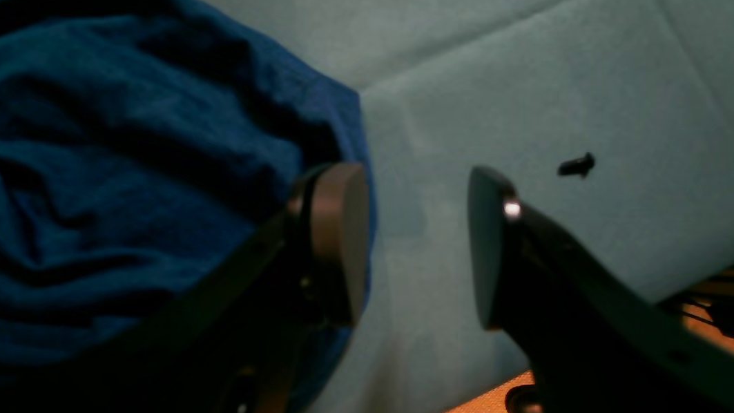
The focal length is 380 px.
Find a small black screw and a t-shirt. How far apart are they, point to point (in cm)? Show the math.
Small black screw: at (576, 166), depth: about 19.8 cm
T-shirt: at (110, 172), depth: about 18.2 cm
Gap across the image: about 23.2 cm
Depth gap = 19.8 - 18.2 = 1.6 cm
Distance = sqrt(gap across the image^2 + depth gap^2) = sqrt(23.2^2 + 1.6^2) = 23.3 cm
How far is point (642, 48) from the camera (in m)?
0.211
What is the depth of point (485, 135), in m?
0.197
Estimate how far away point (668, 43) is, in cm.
21.3
